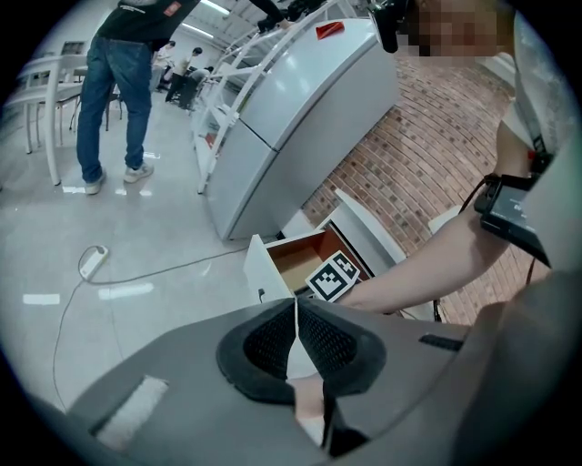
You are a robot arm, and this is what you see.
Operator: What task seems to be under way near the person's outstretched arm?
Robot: Opening or closing a drawer, or handling something in it
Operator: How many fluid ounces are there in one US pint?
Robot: 16 fluid ounces
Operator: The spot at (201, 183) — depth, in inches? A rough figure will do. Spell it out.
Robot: Thirty-eight inches.
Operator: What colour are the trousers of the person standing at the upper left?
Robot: Blue
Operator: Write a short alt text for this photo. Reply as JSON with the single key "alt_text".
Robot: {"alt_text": "Fisheye view over a gripper in a bright room, with a person reaching toward a low piece of furniture and another person standing in the background."}
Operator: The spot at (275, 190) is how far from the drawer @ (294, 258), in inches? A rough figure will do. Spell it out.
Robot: Eighteen inches.
